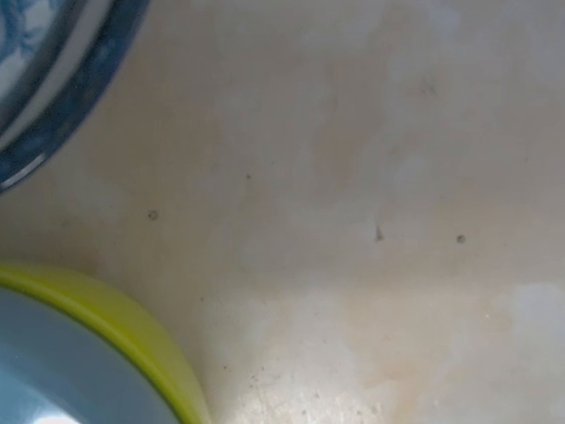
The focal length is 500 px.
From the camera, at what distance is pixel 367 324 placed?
0.142 m

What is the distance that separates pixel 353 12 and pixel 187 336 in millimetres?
89

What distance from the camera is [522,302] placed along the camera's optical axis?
0.461 feet

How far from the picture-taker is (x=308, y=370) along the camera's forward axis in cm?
14.5

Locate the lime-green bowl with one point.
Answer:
(139, 317)

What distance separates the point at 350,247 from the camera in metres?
0.138

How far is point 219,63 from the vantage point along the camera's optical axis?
129 millimetres

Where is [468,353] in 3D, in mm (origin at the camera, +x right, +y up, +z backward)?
(50, -37, -143)

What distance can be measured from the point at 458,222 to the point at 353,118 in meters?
0.036

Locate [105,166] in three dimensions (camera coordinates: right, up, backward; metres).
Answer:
(-0.048, 0.011, -0.134)

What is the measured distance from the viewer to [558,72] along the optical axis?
5.11 inches

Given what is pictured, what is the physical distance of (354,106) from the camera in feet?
0.431

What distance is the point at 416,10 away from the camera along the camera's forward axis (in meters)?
0.127

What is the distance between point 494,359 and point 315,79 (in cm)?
8.4

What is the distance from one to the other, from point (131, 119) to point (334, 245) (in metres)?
0.062
